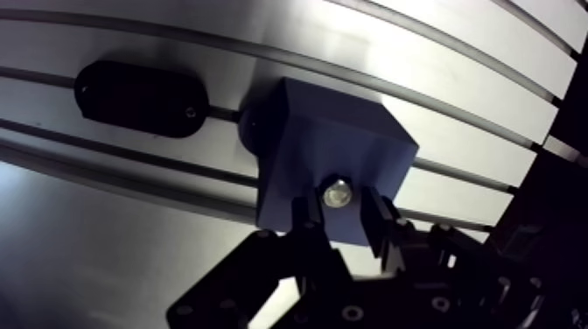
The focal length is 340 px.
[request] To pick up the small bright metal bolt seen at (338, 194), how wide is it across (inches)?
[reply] About 0.7in
